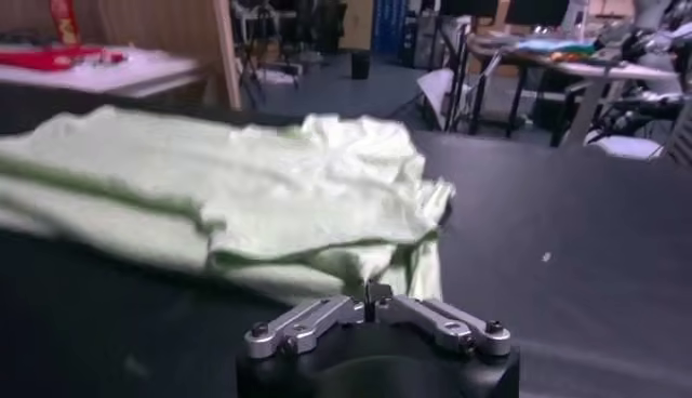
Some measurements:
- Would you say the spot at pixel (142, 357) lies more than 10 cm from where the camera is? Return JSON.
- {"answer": true}
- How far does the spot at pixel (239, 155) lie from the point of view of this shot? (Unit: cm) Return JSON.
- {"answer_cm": 44.5}
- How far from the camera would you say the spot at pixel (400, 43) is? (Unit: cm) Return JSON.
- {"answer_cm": 639.2}
